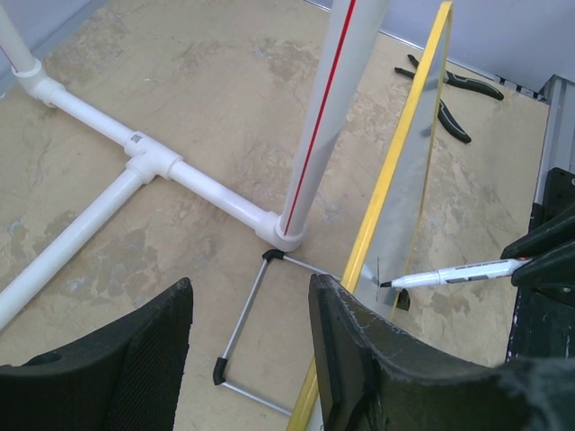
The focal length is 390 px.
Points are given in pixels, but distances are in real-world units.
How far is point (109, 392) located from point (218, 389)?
337 millimetres

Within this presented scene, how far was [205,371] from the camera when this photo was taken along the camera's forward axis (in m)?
0.383

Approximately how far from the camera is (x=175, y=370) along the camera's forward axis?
0.396 feet

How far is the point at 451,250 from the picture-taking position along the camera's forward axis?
484mm

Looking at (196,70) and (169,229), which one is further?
(196,70)

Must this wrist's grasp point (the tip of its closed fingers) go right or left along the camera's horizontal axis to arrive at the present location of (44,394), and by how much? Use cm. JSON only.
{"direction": "left", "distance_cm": 2.2}

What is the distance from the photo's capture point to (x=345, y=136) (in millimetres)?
540

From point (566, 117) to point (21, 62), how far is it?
30.28 inches

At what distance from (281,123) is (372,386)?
0.487m

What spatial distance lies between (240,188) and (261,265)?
105mm

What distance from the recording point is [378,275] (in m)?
0.208

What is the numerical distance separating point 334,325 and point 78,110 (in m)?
0.475

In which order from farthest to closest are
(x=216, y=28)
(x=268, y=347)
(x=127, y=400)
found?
(x=216, y=28)
(x=268, y=347)
(x=127, y=400)

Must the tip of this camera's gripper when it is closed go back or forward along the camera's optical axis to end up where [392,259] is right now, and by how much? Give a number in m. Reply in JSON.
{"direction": "forward", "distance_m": 0.101}

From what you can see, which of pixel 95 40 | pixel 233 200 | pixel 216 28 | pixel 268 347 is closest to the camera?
pixel 268 347

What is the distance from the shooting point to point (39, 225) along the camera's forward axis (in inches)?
16.72

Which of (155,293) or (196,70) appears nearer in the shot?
(155,293)

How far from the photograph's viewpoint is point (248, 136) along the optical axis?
0.516 m

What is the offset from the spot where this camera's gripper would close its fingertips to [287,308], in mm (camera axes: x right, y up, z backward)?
(12, -76, -275)

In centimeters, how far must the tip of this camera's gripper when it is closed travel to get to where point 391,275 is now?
14.6

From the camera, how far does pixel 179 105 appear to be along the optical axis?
52.4cm

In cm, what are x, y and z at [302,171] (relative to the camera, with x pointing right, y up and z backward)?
(1.1, 3.3, -29.4)

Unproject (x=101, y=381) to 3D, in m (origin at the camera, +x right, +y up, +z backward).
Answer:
(-0.034, -0.030, -0.069)

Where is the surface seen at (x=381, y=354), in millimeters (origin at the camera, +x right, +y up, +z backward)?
(19, -28, -77)

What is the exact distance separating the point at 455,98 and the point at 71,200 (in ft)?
1.841

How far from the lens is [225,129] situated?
516mm

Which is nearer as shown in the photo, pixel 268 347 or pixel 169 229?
pixel 268 347
